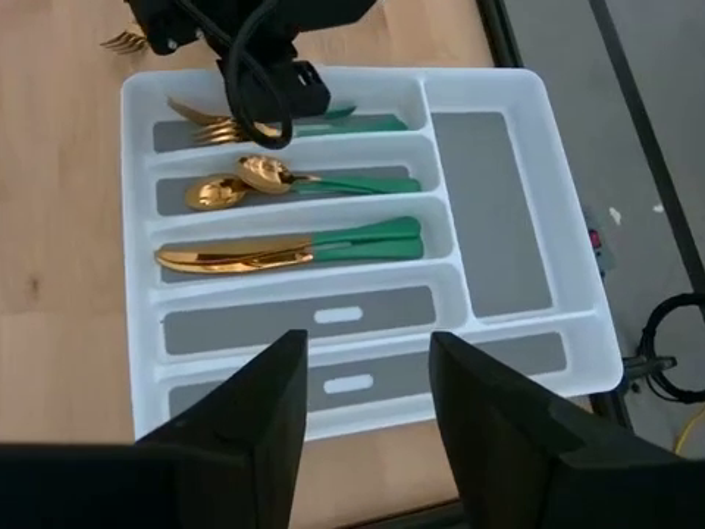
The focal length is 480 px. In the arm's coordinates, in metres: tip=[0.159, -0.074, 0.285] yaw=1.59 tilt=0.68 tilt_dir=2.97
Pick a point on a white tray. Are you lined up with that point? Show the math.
White tray: pixel (501, 285)
Spot straight below the gripper: (282, 398)
Gap right in the picture: about 0.199 m
Gap up in the picture: about 0.103 m
Picture right, in the arm's axes = (cos(yaw), sin(yaw)) = (cos(1.59), sin(1.59)) = (-0.019, 1.000)
Picture up, in the arm's axes = (-sin(yaw), cos(yaw)) = (-1.000, -0.019)
Move = gap right * picture right + gap up * picture up = 0.199 * (-0.019, 1.000) + 0.103 * (-1.000, -0.019) = (-0.107, 0.197) m
New position = tip + move = (0.159, -0.074) + (-0.107, 0.197) = (0.052, 0.123) m
Length of the move = sqrt((-0.107)^2 + 0.197^2) = 0.224 m
Lined up (within 0.02 m)? 0.224 >= 0.02, so no
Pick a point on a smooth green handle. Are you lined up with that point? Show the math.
Smooth green handle: pixel (406, 249)
Spot straight below the gripper: (282, 398)
Gap right in the picture: about 0.104 m
Gap up in the picture: about 0.129 m
Picture right, in the arm's axes = (cos(yaw), sin(yaw)) = (cos(1.59), sin(1.59)) = (-0.019, 1.000)
Picture up, in the arm's axes = (-sin(yaw), cos(yaw)) = (-1.000, -0.019)
Move = gap right * picture right + gap up * picture up = 0.104 * (-0.019, 1.000) + 0.129 * (-1.000, -0.019) = (-0.131, 0.102) m
New position = tip + move = (0.159, -0.074) + (-0.131, 0.102) = (0.028, 0.028) m
Length of the move = sqrt((-0.131)^2 + 0.102^2) = 0.166 m
Lined up (within 0.02 m)? 0.166 >= 0.02, so no
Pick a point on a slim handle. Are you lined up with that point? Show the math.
Slim handle: pixel (357, 185)
Spot straight below the gripper: (282, 398)
Gap right in the picture: about 0.062 m
Gap up in the picture: about 0.188 m
Picture right, in the arm's axes = (cos(yaw), sin(yaw)) = (cos(1.59), sin(1.59)) = (-0.019, 1.000)
Picture up, in the arm's axes = (-sin(yaw), cos(yaw)) = (-1.000, -0.019)
Move = gap right * picture right + gap up * picture up = 0.062 * (-0.019, 1.000) + 0.188 * (-1.000, -0.019) = (-0.189, 0.058) m
New position = tip + move = (0.159, -0.074) + (-0.189, 0.058) = (-0.030, -0.016) m
Length of the move = sqrt((-0.189)^2 + 0.058^2) = 0.198 m
Lined up (within 0.02 m)? 0.198 >= 0.02, so no
